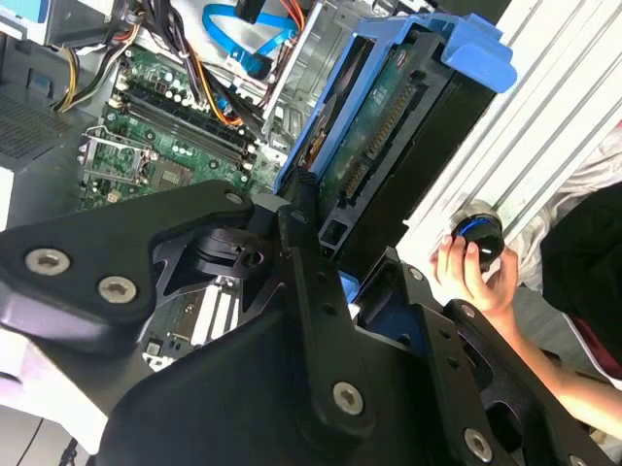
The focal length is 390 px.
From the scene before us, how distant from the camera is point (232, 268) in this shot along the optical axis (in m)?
0.114

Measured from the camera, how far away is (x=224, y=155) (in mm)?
436

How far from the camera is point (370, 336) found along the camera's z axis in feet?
0.298

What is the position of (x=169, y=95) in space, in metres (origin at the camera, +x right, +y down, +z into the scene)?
(-0.143, -0.139, 0.394)

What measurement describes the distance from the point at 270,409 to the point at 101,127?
44.1 cm

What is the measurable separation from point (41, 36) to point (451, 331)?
298 mm

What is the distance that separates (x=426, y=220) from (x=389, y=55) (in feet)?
1.354

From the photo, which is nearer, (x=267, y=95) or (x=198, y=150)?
(x=267, y=95)

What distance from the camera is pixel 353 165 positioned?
122 millimetres

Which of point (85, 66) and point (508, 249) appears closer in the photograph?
point (85, 66)

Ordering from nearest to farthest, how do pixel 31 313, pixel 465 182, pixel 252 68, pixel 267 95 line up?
pixel 31 313, pixel 252 68, pixel 267 95, pixel 465 182

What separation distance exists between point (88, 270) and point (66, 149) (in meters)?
0.380

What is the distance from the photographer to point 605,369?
80.6cm

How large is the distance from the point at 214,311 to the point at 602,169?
2.268ft

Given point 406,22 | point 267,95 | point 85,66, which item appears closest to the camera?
point 406,22

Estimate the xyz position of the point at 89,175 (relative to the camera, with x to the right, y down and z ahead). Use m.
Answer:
(-0.255, -0.065, 0.445)

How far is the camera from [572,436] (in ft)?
0.272

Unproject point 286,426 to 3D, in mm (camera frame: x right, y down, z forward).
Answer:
(-4, 32, 63)

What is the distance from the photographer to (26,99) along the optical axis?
39.2 centimetres

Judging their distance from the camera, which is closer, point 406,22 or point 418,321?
point 418,321

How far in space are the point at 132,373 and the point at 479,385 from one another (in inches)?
3.42

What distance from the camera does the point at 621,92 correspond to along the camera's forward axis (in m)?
0.435

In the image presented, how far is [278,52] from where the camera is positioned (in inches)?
13.34
